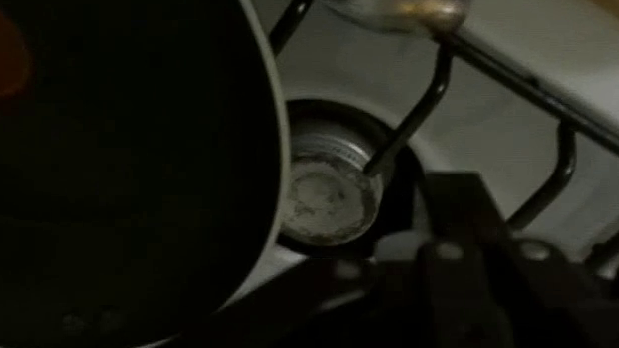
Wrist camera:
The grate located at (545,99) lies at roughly 28 cm from the camera.
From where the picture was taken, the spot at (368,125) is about 33 cm away.
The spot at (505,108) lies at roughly 29 cm from the camera.
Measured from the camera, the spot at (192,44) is 26 cm away.
